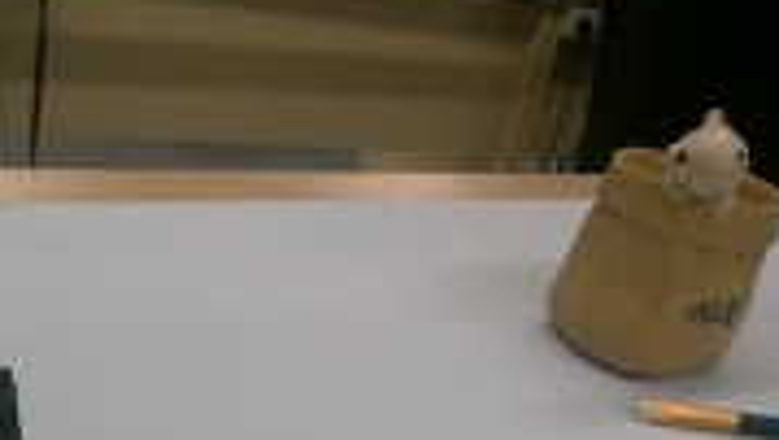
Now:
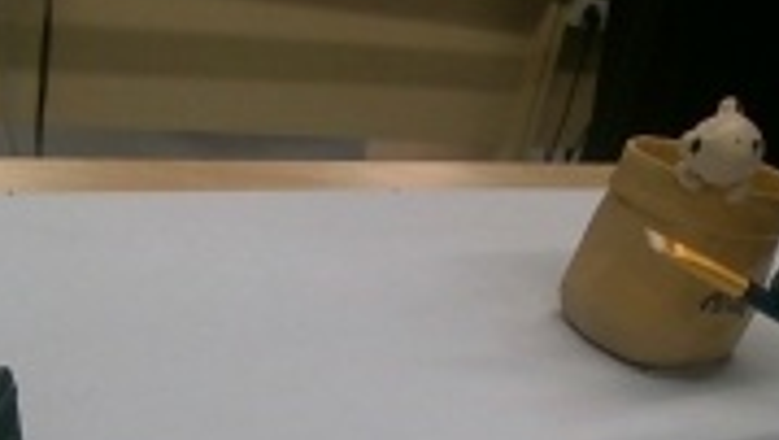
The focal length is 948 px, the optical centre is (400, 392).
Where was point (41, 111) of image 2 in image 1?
[36, 121]
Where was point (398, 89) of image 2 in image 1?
[392, 99]
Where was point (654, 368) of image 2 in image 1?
[642, 377]
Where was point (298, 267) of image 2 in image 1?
[287, 277]
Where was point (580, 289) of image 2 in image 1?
[569, 299]
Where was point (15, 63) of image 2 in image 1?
[10, 73]
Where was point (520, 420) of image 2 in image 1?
[507, 429]
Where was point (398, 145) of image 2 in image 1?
[392, 156]
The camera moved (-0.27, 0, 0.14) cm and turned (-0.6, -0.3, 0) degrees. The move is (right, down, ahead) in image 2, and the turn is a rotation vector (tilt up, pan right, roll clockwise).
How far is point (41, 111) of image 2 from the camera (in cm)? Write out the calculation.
Match in image 1: (36, 121)
Lens distortion: small
With the camera's turn undone = (36, 121) rotated by (0.6, 0.3, 0) degrees = (41, 111)
Disparity in x = 41 - 41 = 0 px, too small to triangulate
Depth by eye ≈ 151.1 cm
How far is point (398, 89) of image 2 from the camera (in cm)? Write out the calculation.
Match in image 1: (392, 99)
Lens distortion: small
With the camera's turn undone = (392, 99) rotated by (0.6, 0.3, 0) degrees = (397, 88)
Disparity in x = 397 - 398 = -1 px, too small to triangulate
Depth by eye ≈ 184.2 cm
